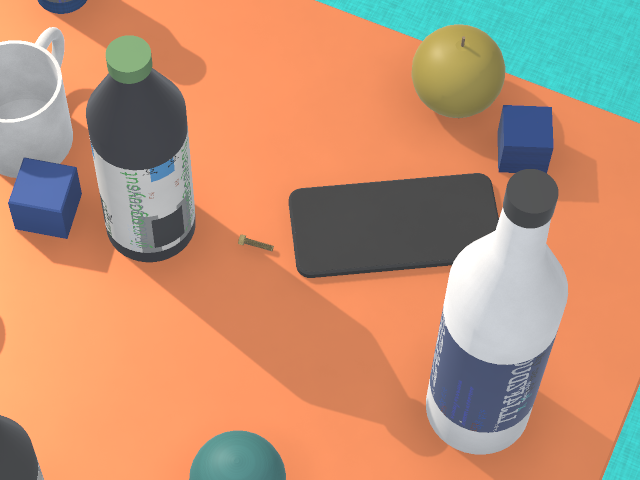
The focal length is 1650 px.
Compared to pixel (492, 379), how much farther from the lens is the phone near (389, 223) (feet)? 0.6 feet
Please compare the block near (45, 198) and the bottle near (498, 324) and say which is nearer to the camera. the bottle
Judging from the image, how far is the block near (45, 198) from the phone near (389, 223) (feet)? 0.9 feet
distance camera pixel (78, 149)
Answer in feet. 4.3 feet
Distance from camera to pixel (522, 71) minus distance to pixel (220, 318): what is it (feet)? 3.1 feet
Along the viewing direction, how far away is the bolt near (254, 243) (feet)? 4.1 feet
